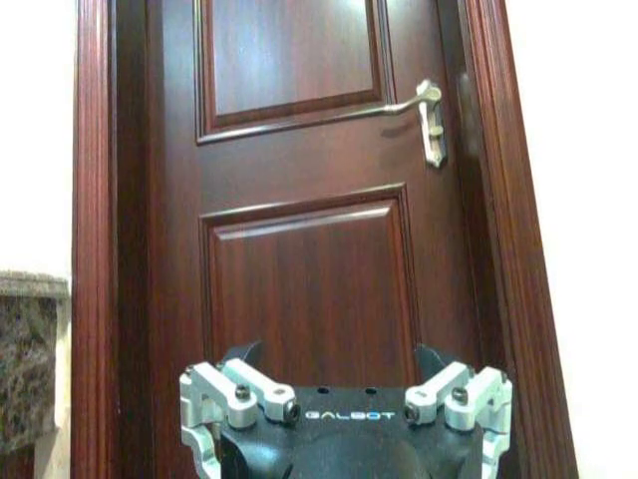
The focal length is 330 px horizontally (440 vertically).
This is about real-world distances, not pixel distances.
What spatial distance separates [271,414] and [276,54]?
2.362 ft

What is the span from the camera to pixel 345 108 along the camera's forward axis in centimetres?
71.3

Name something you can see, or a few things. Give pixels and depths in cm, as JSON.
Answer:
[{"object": "door", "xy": [298, 280], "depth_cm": 67.9}]

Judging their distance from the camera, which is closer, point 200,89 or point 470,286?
point 470,286

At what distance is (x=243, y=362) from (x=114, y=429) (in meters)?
0.561

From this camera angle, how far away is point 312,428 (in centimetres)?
12.5

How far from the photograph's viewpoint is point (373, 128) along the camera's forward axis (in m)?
0.703

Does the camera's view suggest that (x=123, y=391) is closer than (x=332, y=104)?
Yes

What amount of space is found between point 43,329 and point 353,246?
1.858ft

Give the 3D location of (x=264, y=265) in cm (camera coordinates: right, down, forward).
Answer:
(-12.6, 3.7, 68.8)

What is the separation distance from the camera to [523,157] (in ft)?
1.824

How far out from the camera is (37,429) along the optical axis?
0.532 meters

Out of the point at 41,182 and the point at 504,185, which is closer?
the point at 504,185

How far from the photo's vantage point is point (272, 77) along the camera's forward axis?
734mm

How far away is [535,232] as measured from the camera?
54.0 centimetres

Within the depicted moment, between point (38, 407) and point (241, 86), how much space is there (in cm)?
58.7

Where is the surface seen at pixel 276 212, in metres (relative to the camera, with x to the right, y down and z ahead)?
(-0.102, -0.049, 0.697)

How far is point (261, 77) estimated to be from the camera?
0.736 m
